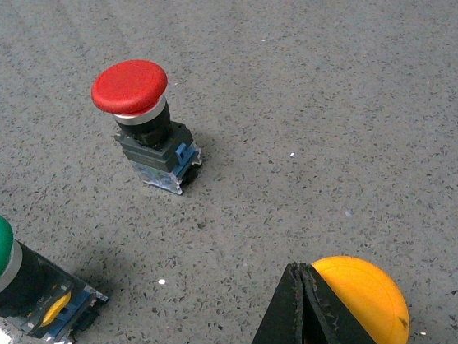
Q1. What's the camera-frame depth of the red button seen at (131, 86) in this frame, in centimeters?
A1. About 16.8 cm from the camera.

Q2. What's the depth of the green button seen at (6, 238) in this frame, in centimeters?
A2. About 12.6 cm from the camera.

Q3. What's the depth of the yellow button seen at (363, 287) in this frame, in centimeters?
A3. About 10.4 cm from the camera.

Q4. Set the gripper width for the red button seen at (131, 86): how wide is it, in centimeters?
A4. Around 3.9 cm across.

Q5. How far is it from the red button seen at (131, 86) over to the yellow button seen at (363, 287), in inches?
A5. Roughly 5.8 in.

